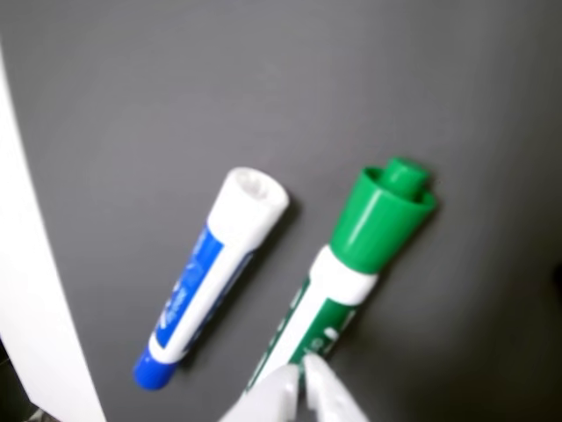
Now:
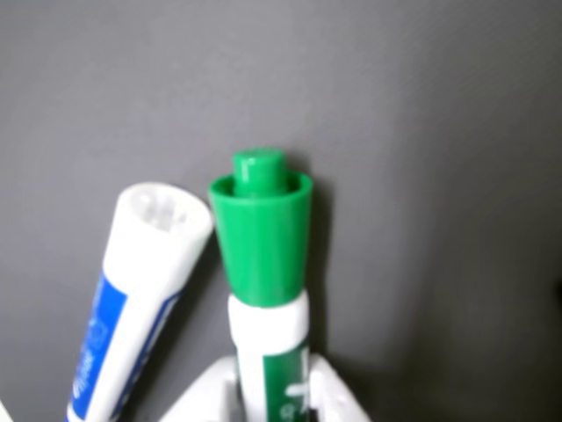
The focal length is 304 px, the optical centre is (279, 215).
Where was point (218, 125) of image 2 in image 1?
[299, 126]
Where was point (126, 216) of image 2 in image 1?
[226, 189]
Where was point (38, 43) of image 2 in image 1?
[171, 57]
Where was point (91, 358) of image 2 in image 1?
[184, 294]
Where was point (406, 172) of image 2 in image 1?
[446, 171]
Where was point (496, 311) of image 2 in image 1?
[515, 293]
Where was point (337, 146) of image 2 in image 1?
[392, 147]
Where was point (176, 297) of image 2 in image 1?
[253, 253]
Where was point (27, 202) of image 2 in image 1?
[142, 176]
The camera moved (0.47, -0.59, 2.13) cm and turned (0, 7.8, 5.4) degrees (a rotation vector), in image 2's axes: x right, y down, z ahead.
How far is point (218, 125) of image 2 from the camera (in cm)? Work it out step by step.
Same point in image 1: (299, 126)
Lens distortion: small
Without the rotation = (299, 126) rotated by (0, -7.8, -5.4) degrees = (249, 126)
Parallax in x = 249 - 218 = 31 px
Pixels from centre = 249 - 279 = -30 px
Depth = (focal length * move right - pixels from centre * move ahead) / parallax = (304 * 0.47 - (-30) * 2.13) / 31 = (142.88 - (-63.9)) / 31 = 206.78 / 31 = 6.7 cm
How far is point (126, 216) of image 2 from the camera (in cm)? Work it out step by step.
Same point in image 1: (226, 189)
Lens distortion: small
Without the rotation = (226, 189) rotated by (0, -7.8, -5.4) degrees = (180, 195)
Parallax in x = 180 - 126 = 54 px
Pixels from centre = 180 - 279 = -99 px
Depth = (focal length * move right - pixels from centre * move ahead) / parallax = (304 * 0.47 - (-99) * 2.13) / 54 = (142.88 - (-210.87)) / 54 = 353.75 / 54 = 6.6 cm
